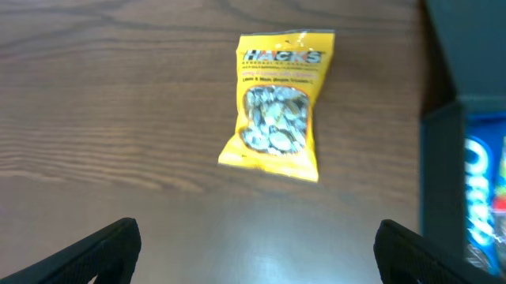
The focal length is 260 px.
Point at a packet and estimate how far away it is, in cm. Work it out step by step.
Pixel: (283, 58)
Opposite edges: (268, 171), (284, 32)
Apparent span = √((284 − 268)² + (171 − 32)²) = 140 px
True span ≈ 17.0 cm
Depth = focal length × true span / apparent span = 260 × 17.0 / 140 = 31.6 cm
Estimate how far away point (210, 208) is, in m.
0.314
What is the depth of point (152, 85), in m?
0.351
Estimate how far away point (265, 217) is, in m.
0.299
